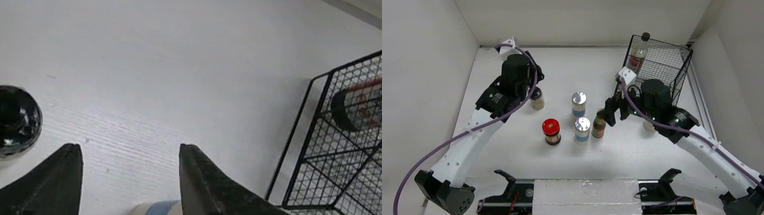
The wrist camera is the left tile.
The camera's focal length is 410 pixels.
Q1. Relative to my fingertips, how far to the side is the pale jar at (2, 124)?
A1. Left: 104 millimeters

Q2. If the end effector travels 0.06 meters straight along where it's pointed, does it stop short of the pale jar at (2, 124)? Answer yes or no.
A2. Yes

